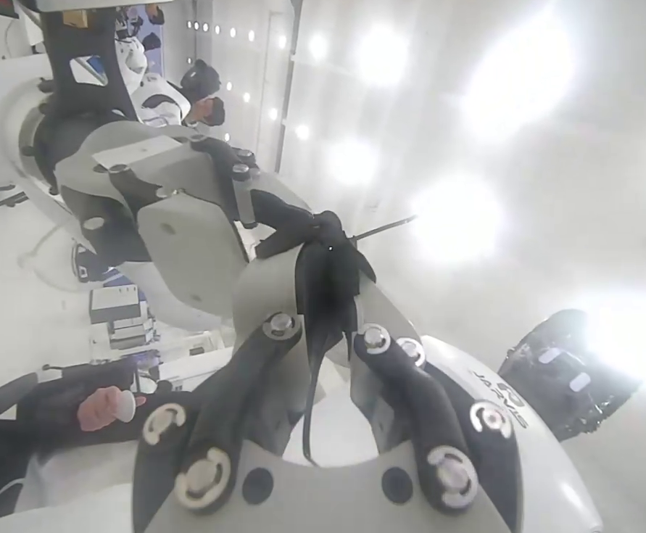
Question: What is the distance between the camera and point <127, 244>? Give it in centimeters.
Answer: About 15 centimeters.

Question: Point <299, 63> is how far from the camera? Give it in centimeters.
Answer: About 538 centimeters.

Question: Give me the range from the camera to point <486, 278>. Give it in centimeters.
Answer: About 395 centimeters.

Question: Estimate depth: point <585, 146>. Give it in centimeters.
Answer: About 304 centimeters.

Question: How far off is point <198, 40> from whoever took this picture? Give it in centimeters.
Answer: About 658 centimeters.

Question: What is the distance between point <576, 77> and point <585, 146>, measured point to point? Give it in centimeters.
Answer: About 69 centimeters.

